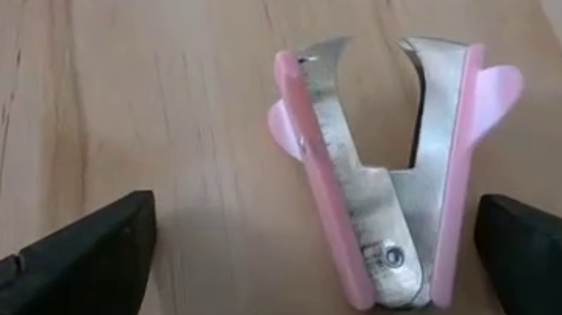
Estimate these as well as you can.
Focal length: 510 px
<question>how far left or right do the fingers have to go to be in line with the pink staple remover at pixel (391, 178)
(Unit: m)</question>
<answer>right 0.012</answer>
